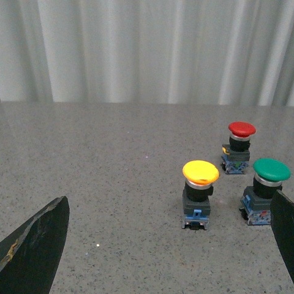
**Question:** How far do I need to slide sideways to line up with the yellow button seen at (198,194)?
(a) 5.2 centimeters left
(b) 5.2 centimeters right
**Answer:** (b)

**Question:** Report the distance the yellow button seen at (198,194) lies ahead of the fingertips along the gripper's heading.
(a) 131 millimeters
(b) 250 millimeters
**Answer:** (a)

